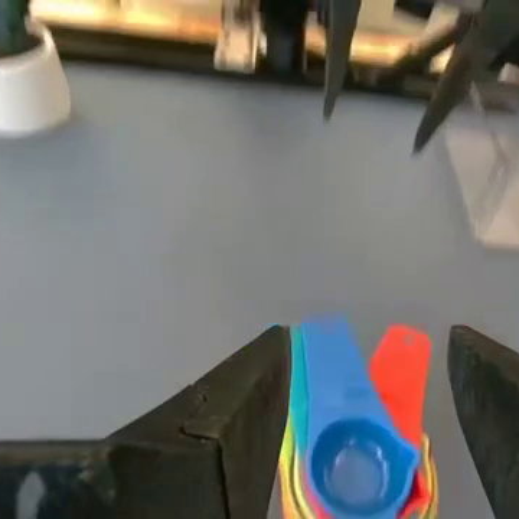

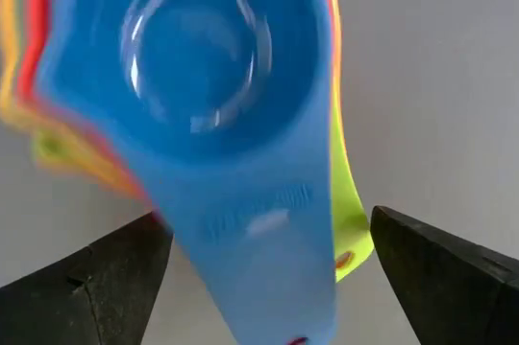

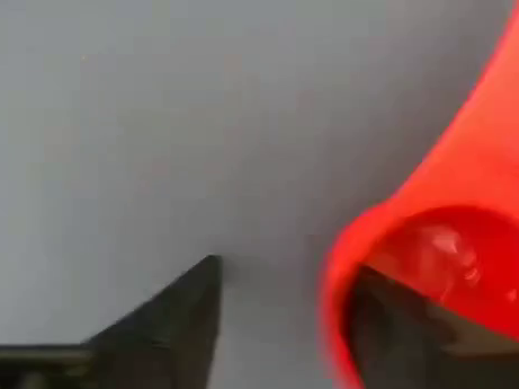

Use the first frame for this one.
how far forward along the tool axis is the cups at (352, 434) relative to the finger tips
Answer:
The cups at (352, 434) are 10.4 centimetres ahead.
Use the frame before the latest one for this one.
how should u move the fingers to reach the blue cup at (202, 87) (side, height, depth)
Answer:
Travel 2.4 centimetres to the left, 4.8 centimetres up and 0.6 centimetres back.
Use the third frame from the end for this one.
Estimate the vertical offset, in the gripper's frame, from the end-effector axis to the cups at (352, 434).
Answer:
A correction of 11.3 centimetres down.
